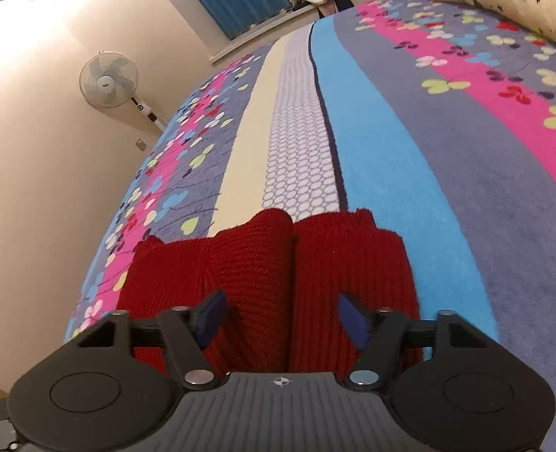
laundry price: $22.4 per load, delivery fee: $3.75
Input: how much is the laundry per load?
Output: $22.4 per load
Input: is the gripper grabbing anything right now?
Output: its fingers are apart and right at the dark red fabric, but it doesn't look like it has a firm grip on anything.
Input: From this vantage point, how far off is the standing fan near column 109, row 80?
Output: 1.439 metres
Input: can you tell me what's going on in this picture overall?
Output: a dark red piece of clothing or fabric is bunched up on a colorful striped sheet with flower patterns. two black gripper fingers reach in from the bottom of the view. there's a pale wall and a fan in the background.
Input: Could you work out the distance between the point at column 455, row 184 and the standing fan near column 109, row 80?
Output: 2.004 metres
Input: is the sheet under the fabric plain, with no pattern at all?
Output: no, it has stripes and flowers
